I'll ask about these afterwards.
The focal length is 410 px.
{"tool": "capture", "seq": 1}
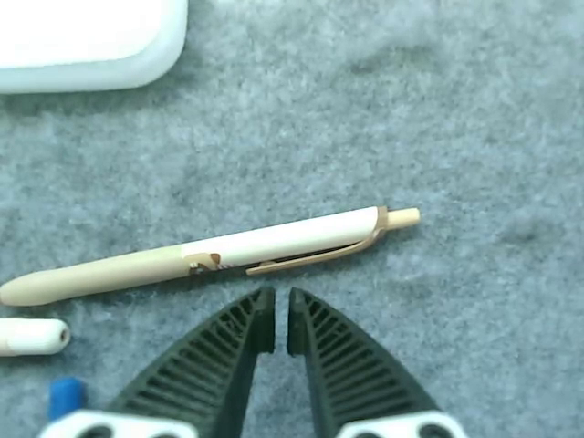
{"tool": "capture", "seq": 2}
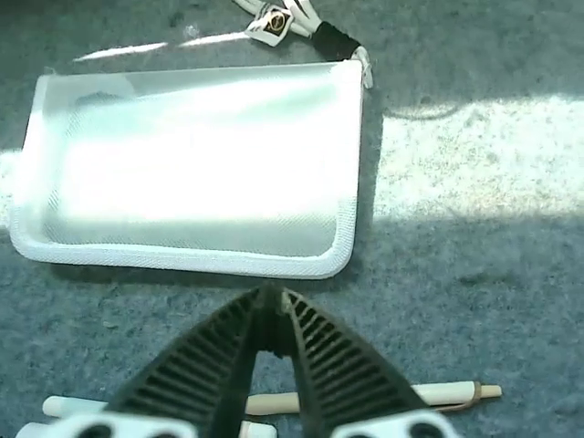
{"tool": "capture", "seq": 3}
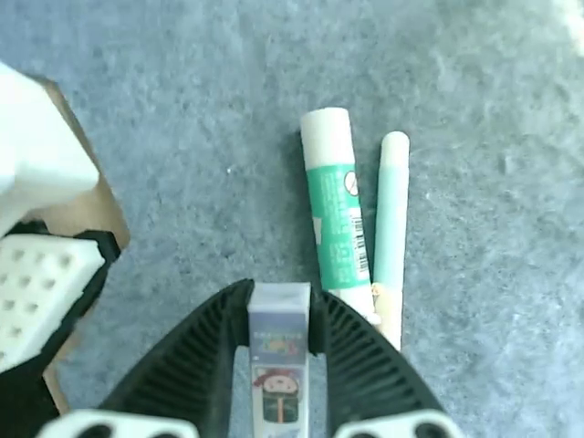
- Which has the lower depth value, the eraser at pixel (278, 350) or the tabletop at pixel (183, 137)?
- the eraser
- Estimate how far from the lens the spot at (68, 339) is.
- around 6.7in
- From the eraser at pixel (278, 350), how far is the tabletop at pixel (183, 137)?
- around 3.9in
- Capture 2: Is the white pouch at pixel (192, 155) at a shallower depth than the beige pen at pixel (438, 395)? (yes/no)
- no
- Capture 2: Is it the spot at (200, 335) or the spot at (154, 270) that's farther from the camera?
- the spot at (154, 270)
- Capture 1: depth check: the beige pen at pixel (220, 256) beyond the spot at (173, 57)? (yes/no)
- no
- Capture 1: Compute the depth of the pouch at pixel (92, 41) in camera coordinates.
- around 6.1in
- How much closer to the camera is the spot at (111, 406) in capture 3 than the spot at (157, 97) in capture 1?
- 2.9in
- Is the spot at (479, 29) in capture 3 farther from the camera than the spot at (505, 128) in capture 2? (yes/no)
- no
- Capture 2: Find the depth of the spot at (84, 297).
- around 10.5in
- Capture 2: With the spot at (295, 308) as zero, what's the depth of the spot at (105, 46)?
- around 7.4in
